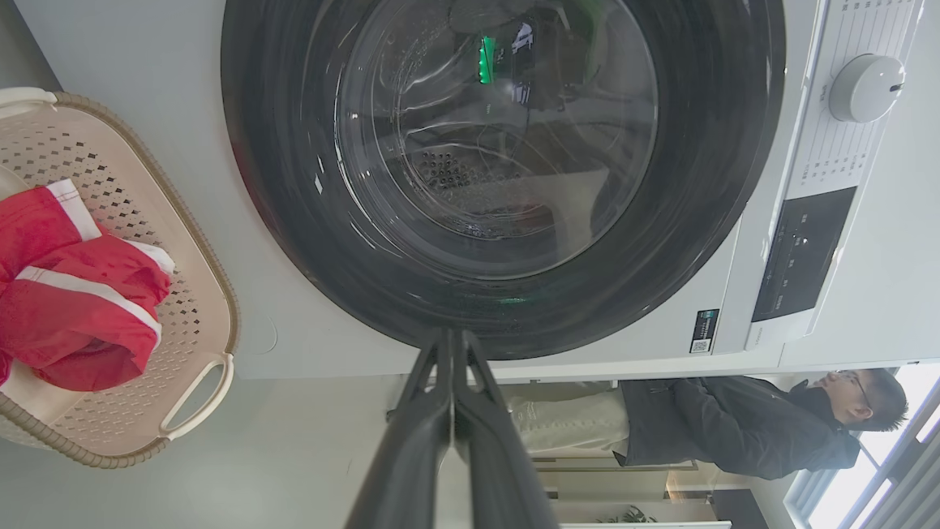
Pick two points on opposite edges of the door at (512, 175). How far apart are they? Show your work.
True span ≈ 44.3 cm
Endpoints: (242, 175), (751, 175)
Span in pixels = 751 − 242 = 509 px
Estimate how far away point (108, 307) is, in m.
0.281
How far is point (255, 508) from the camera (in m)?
0.642
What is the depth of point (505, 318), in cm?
42.8
